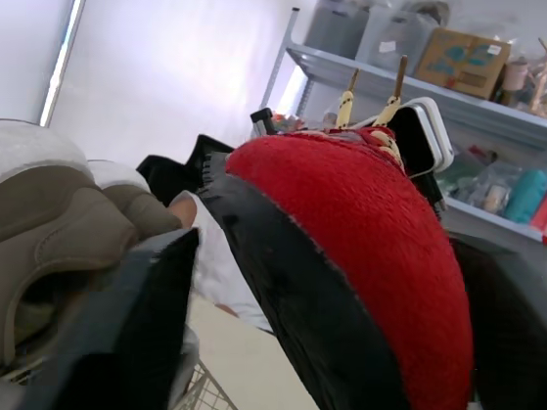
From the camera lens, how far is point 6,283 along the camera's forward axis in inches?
7.30

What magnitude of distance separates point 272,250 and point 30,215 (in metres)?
0.173

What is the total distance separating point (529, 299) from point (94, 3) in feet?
3.923

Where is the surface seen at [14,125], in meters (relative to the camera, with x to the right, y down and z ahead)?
(-0.147, -0.045, 0.220)

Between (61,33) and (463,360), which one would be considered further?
(61,33)

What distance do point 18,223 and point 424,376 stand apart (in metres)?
0.200

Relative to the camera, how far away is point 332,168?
71 mm

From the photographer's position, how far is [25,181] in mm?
202

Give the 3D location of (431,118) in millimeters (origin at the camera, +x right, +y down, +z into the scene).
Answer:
(96, -53, 234)

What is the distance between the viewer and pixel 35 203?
0.199 metres

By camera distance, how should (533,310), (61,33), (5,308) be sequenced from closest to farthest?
(533,310) < (5,308) < (61,33)

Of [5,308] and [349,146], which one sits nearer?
[349,146]

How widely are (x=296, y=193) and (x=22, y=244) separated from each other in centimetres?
17.5

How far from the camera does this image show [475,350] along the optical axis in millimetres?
72

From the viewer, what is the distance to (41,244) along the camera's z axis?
0.632 feet

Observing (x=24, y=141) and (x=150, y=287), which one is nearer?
(x=150, y=287)

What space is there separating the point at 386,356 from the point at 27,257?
0.189 metres

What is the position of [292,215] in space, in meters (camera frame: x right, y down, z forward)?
(0.003, 0.002, 0.070)

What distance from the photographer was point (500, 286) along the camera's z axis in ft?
0.220

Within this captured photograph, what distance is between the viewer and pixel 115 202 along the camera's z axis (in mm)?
288

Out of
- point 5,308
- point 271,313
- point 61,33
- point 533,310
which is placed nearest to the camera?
point 533,310

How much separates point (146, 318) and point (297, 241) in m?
0.030

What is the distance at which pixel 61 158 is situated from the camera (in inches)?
8.78
